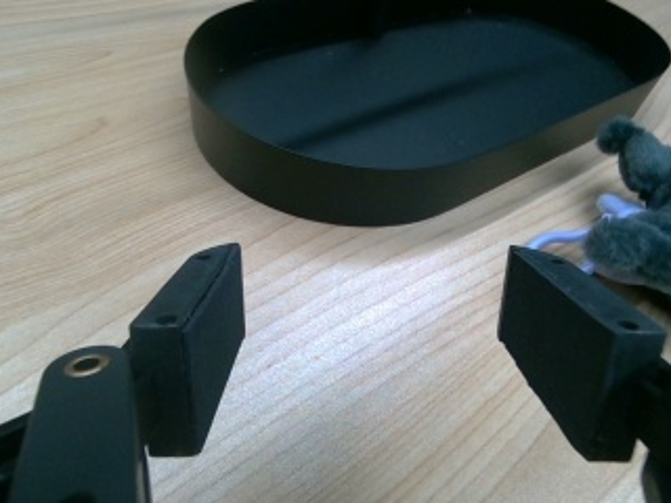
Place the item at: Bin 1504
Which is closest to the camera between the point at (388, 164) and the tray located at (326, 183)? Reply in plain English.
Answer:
The tray located at (326, 183) sits closer.
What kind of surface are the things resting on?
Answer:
A light wood-grain surface.
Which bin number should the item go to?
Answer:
Bin 1504
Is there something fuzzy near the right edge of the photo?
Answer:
Yes, there is.
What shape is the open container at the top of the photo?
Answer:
It is a long oval with rounded ends.
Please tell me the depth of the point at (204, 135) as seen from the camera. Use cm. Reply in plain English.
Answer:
Its depth is about 18.6 centimetres.
